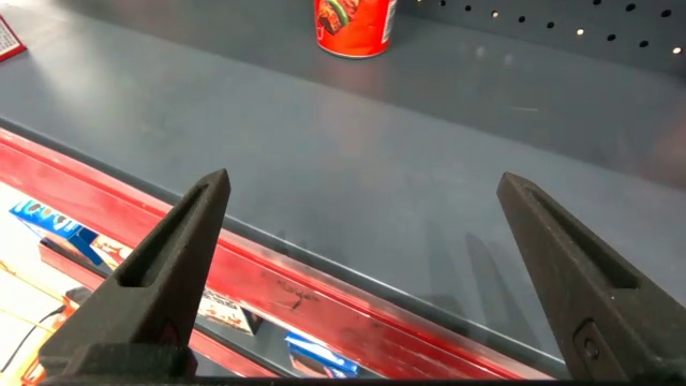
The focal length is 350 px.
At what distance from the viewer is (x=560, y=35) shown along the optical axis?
1.232ft
